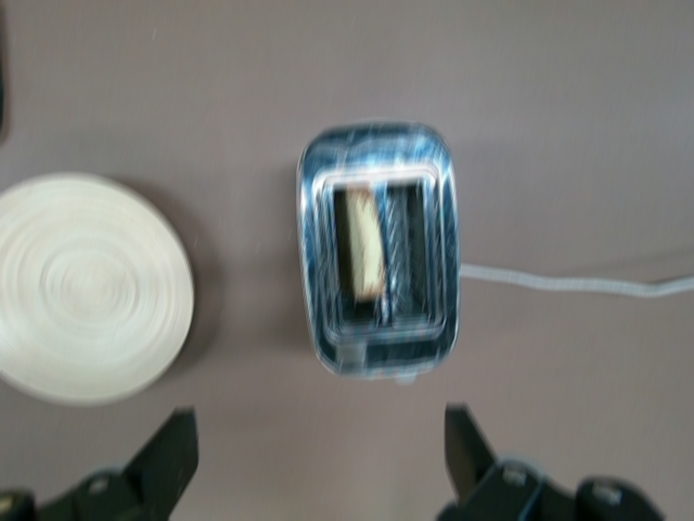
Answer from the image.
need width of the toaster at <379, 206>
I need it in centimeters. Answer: Approx. 15.4 centimetres.
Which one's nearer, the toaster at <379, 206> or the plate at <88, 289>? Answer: The toaster.
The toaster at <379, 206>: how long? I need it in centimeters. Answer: Approx. 24.6 centimetres.
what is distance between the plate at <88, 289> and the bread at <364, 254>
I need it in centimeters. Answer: Approx. 42.0 centimetres.
